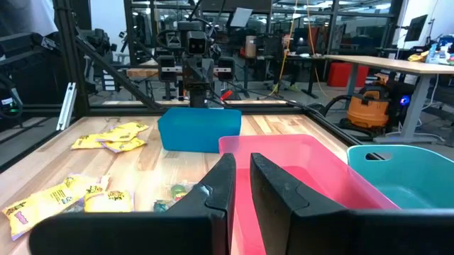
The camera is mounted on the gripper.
the blue bin at x=193, y=127 tip-to-tip length:
17.6cm
farthest of the blue bin at x=193, y=127 and the yellow packet at x=106, y=201:
the blue bin
